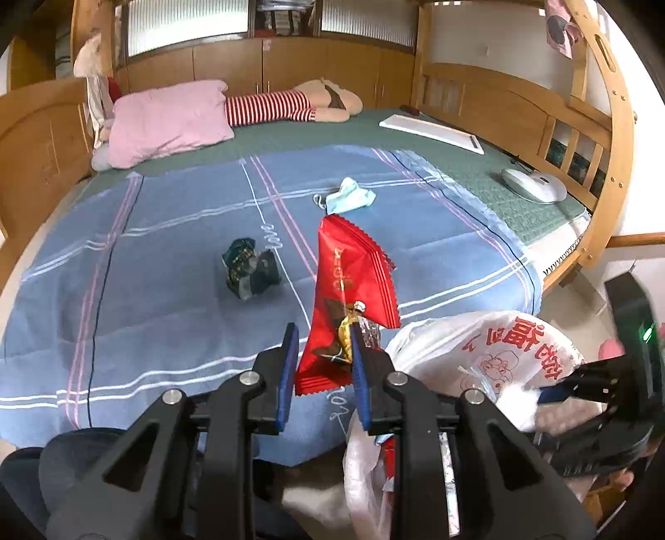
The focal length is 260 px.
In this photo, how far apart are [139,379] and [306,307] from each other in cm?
20.6

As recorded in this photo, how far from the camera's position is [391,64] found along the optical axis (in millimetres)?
1261

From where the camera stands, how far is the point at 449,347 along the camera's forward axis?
0.687ft

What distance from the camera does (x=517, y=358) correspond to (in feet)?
0.708

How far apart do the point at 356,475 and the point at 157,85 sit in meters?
1.618

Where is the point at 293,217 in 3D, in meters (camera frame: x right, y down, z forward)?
(-0.048, -0.084, 0.421)

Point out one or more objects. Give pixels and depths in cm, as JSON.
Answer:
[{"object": "blue plaid sheet", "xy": [166, 298], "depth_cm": 28.0}, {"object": "green mat", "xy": [478, 165], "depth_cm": 73.8}]

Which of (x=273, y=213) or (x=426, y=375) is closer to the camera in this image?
(x=426, y=375)

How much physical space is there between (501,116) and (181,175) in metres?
1.464

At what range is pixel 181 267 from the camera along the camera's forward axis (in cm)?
32.2

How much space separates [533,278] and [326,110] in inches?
40.84

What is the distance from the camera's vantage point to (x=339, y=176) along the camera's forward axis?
54.7 cm

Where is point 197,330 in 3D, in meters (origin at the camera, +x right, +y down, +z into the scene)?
(-0.136, 0.069, 0.251)

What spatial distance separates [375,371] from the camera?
0.273ft

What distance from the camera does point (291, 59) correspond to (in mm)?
1085

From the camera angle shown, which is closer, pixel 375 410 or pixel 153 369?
pixel 375 410

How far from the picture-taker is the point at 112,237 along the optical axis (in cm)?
37.0
